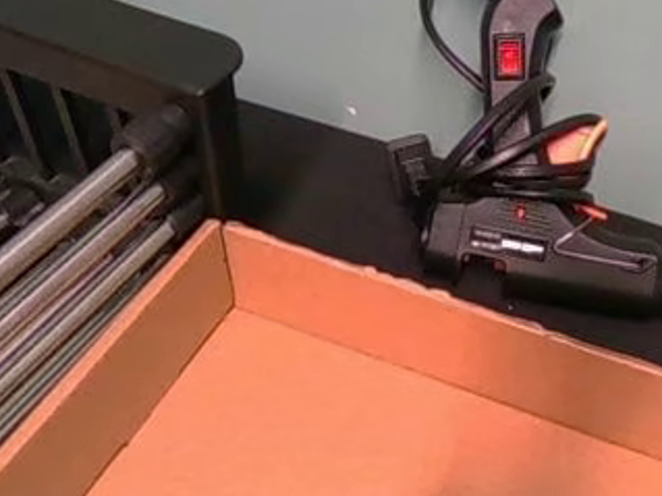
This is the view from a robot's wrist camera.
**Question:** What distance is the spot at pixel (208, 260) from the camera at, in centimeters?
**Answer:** I'd say 28.3 cm.

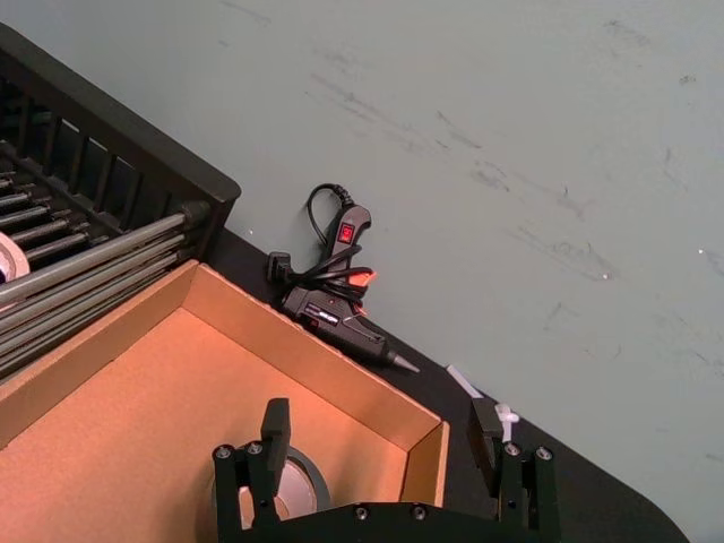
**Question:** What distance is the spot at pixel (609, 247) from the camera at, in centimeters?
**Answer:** I'd say 33.2 cm.

